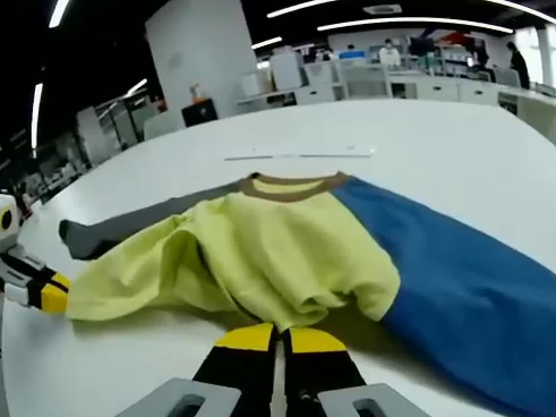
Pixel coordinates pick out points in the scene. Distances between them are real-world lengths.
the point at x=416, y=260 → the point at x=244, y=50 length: 3698 millimetres
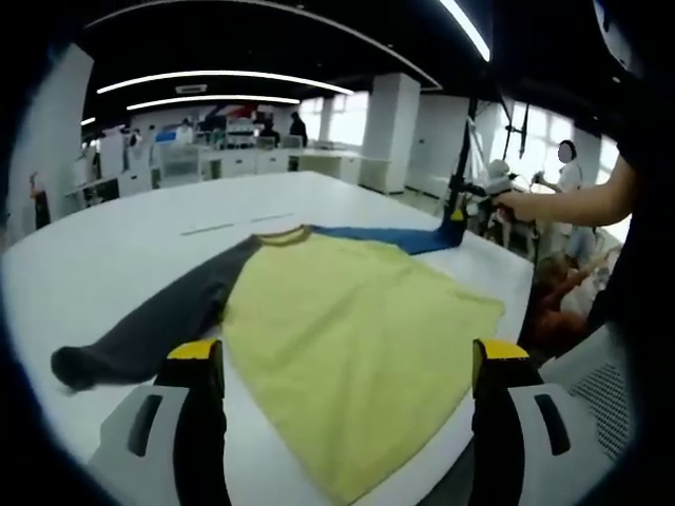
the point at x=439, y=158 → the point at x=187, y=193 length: 4778 millimetres
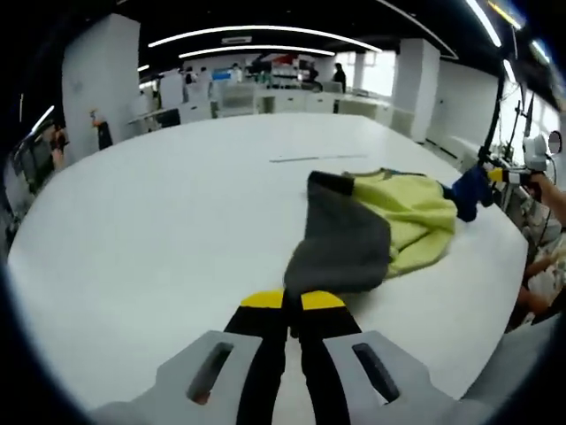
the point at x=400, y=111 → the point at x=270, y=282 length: 3753 millimetres
